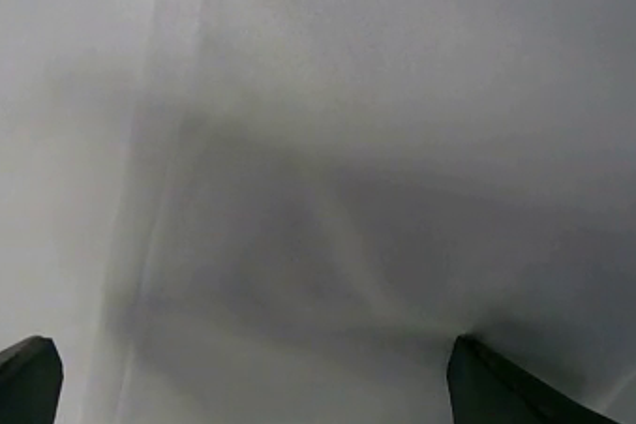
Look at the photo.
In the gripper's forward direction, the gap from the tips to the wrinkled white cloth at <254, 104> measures 3.0 centimeters.
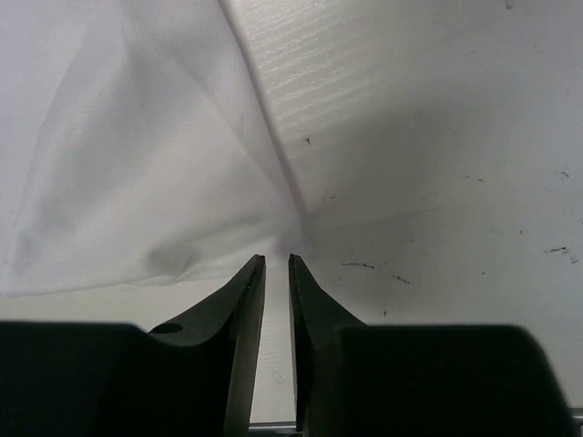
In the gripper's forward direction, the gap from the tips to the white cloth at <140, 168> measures 3.5 centimeters.
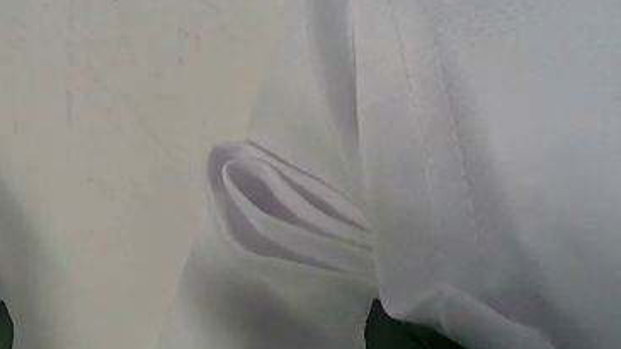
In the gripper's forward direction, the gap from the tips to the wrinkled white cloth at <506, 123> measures 0.7 centimeters.
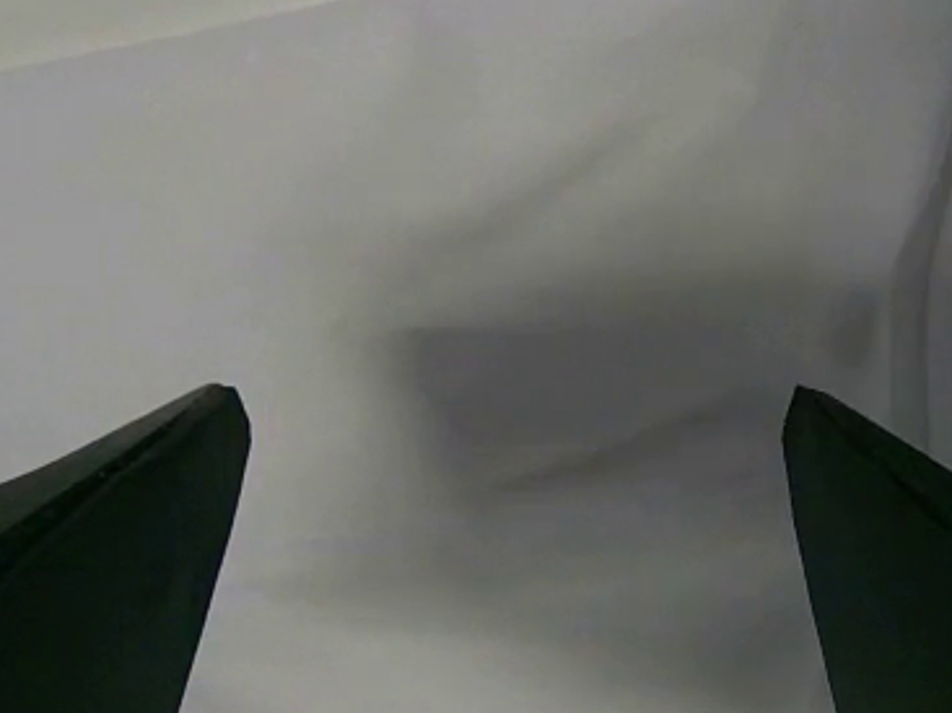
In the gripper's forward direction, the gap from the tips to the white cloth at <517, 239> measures 4.0 centimeters.
